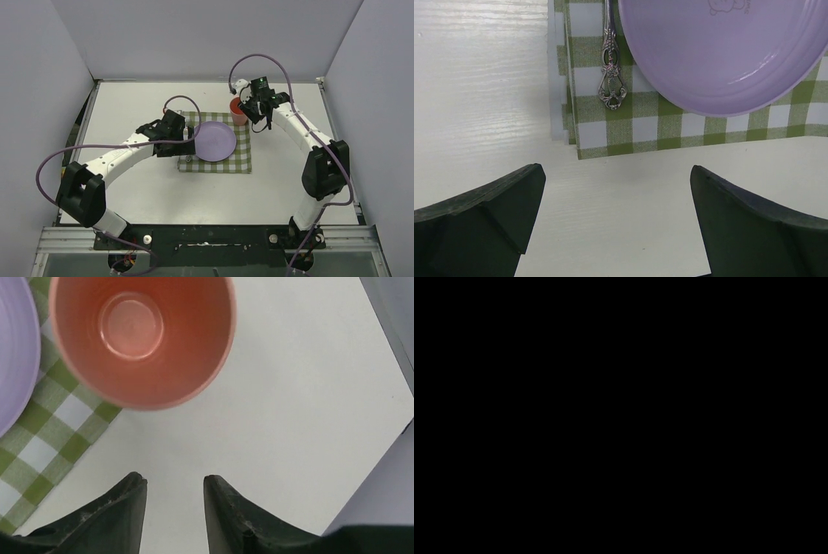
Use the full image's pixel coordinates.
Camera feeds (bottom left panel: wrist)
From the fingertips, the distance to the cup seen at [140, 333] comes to 6 in.
